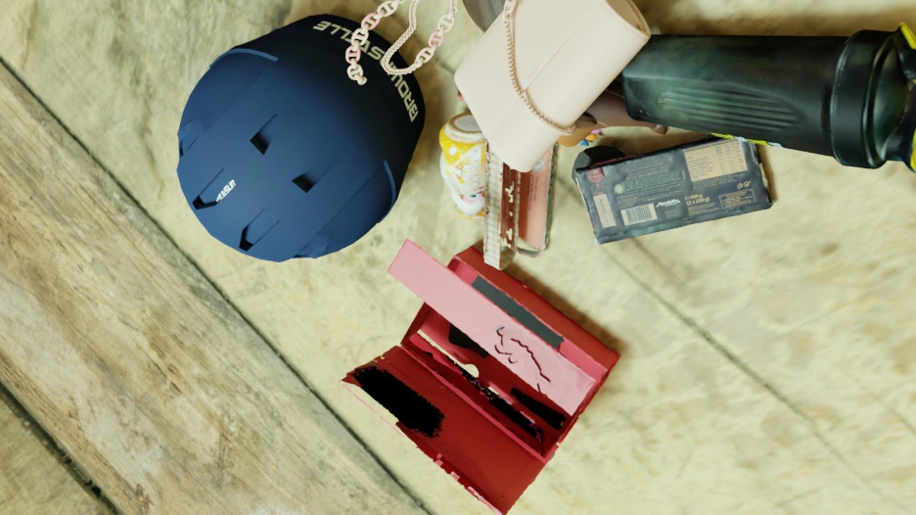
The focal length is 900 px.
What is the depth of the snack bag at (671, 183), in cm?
76.3
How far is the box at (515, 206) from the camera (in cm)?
88.3
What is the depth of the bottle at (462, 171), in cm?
90.2
